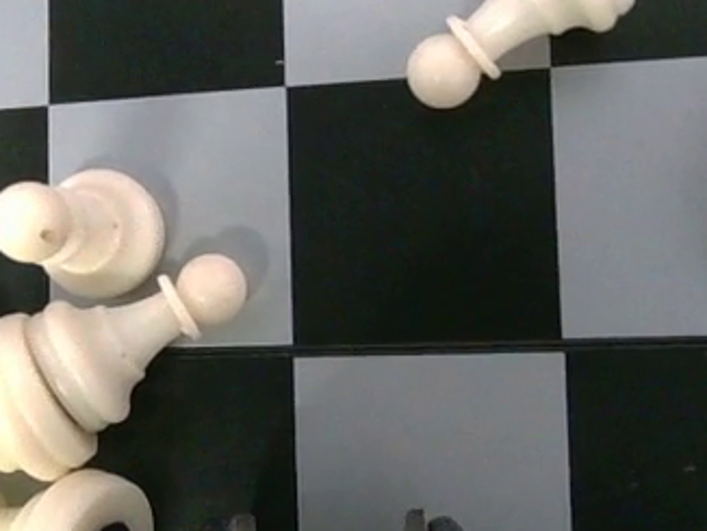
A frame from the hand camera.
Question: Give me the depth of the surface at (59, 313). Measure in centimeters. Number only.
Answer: 9.3

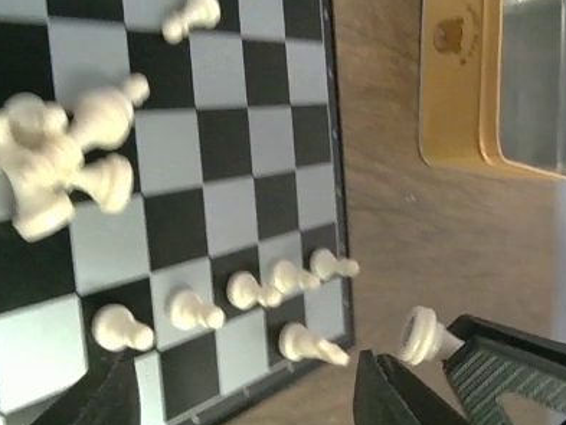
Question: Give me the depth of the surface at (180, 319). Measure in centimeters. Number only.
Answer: 22.9

